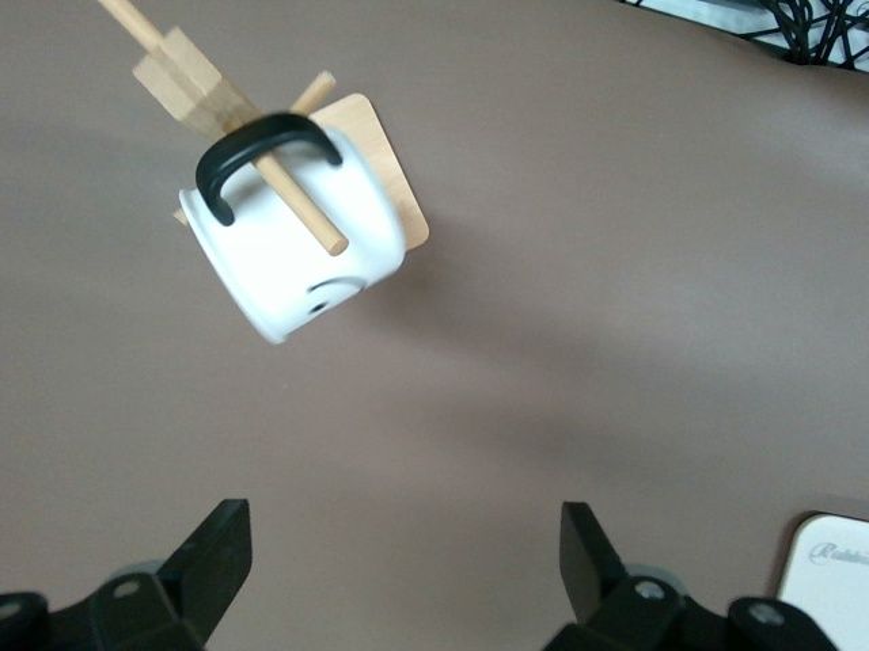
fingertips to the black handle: 16.6 cm
